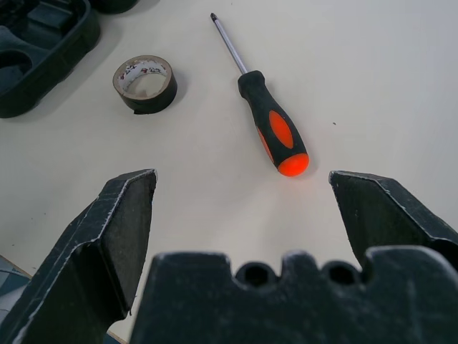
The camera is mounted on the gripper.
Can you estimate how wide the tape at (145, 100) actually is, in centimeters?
5.0
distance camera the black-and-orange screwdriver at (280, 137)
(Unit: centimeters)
19.6
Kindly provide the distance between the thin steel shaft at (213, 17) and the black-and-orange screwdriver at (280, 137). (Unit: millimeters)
164
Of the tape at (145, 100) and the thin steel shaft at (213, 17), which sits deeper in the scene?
thin steel shaft
